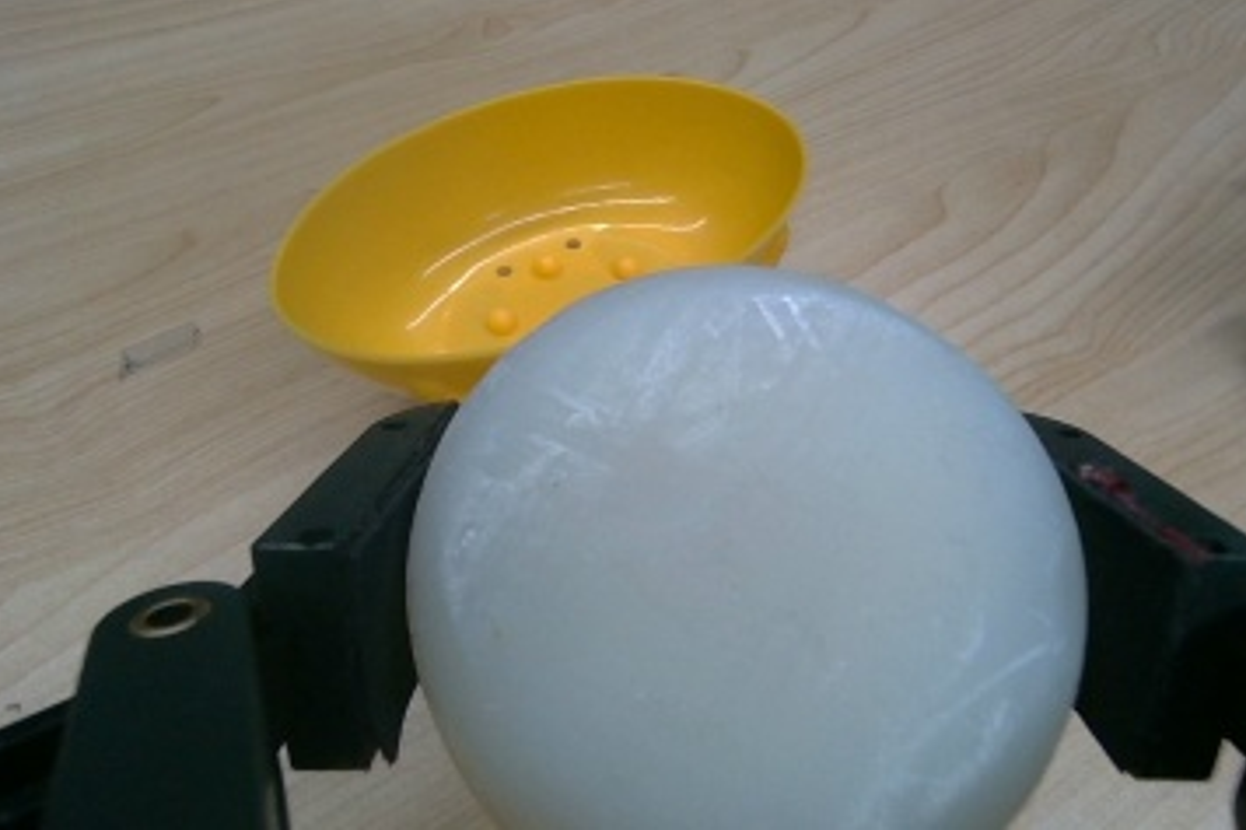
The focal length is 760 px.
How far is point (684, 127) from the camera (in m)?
0.198
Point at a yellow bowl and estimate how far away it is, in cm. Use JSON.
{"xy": [589, 183], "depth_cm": 20.5}
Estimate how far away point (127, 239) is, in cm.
22.8
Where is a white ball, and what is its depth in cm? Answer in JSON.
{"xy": [750, 593], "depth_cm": 6.5}
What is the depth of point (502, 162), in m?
0.195
